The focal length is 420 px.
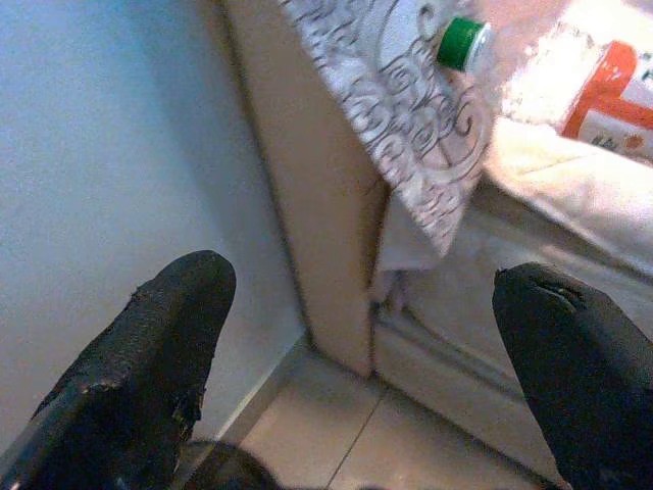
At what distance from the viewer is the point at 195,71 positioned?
0.388m

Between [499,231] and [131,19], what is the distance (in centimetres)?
36.1

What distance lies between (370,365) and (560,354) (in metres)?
0.721

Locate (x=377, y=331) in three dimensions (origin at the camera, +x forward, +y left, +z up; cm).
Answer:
(63.8, -7.4, -13.4)

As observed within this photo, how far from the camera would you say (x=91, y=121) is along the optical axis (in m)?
0.338

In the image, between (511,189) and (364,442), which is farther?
(364,442)

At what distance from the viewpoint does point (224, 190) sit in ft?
1.576

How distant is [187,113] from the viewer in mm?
401

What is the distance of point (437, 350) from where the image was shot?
566 mm

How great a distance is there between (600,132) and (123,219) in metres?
0.442

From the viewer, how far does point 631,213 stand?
32.6cm

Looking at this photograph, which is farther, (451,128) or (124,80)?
(124,80)

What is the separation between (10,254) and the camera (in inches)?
13.09

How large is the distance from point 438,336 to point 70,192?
0.443 m

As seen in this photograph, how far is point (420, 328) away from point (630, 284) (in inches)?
10.30

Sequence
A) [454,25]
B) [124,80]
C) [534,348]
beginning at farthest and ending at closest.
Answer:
[124,80], [454,25], [534,348]

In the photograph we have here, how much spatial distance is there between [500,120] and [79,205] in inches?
14.87

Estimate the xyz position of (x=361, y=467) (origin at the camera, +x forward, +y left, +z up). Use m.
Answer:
(0.723, -0.057, -0.391)

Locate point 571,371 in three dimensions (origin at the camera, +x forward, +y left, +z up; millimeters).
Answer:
(71, -42, -22)

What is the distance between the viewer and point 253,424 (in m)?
0.770

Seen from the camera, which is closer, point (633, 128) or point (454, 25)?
point (454, 25)

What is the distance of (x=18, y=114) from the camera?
298mm

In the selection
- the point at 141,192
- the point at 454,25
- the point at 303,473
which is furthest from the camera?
the point at 303,473
